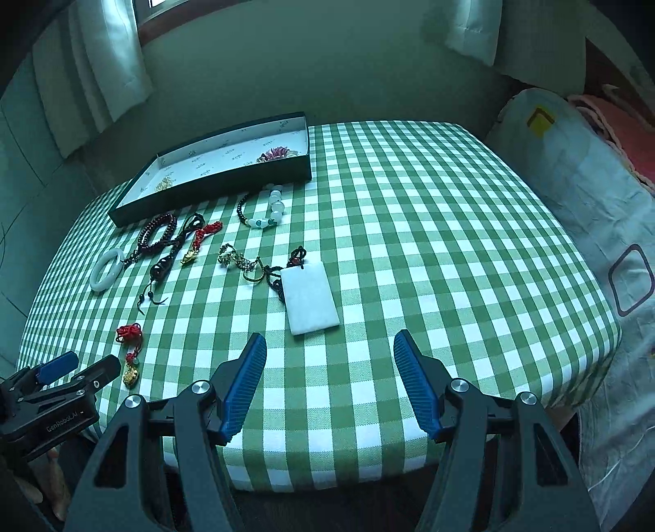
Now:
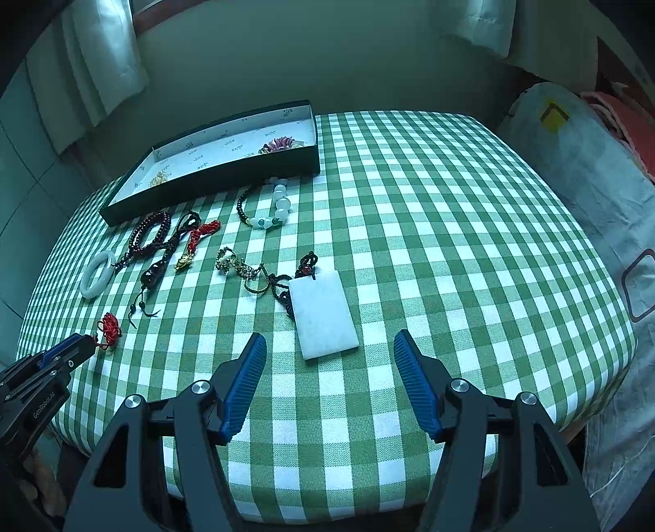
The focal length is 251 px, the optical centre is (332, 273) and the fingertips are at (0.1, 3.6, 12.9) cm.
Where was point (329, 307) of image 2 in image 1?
[315, 292]
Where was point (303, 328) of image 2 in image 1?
[292, 310]
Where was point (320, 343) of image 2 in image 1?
[306, 322]
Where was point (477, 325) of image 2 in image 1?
[447, 309]
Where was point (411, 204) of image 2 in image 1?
[391, 206]
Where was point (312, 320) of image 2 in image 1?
[300, 303]
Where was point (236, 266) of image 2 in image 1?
[235, 259]
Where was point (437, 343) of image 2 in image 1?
[409, 322]
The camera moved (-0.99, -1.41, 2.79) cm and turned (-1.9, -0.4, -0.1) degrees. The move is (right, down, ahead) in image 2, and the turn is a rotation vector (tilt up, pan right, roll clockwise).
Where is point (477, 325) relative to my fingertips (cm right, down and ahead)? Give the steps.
Match in image 1: (447, 309)
Lens distortion: too large to triangulate
Depth by eye ≈ 14.7 cm
Right of the camera ≈ 9.8 cm
Down from the camera ≈ 3.5 cm
From the fingertips = (right, down, depth) − fingertips = (9.8, 3.5, 14.7) − (0.1, 3.6, 12.9) = (9.7, -0.1, 1.8) cm
Between the fingers? no
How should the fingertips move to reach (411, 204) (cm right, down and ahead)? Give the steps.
Match in image 1: (391, 206)
Lens distortion: too large to triangulate
Depth by eye ≈ 22.2 cm
Right of the camera ≈ 7.4 cm
Down from the camera ≈ -6.5 cm
From the fingertips = (right, down, depth) − fingertips = (7.4, -6.5, 22.2) − (0.1, 3.6, 12.9) = (7.3, -10.1, 9.3) cm
Between the fingers? no
